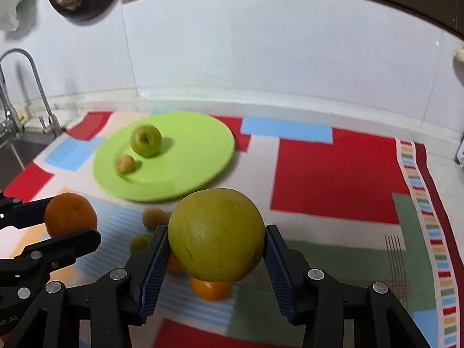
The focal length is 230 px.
A robot reported the curved faucet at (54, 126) as the less distant object compared with the big yellow fruit at (216, 228). Was that report accurate?
no
Tearing strips off a print of this image starting at its top, which of the big yellow fruit at (216, 228) or the curved faucet is torn away first?
the curved faucet
In a horizontally flipped copy of this image, which side of the big yellow fruit at (216, 228) would the curved faucet be on, right or left?
right
From the camera's viewpoint, would 'go left of the big yellow fruit at (216, 228)' be a good hint for finding the curved faucet?
yes
If the camera moved only as far as the curved faucet is away, would it still fall short of the big yellow fruit at (216, 228)?
no
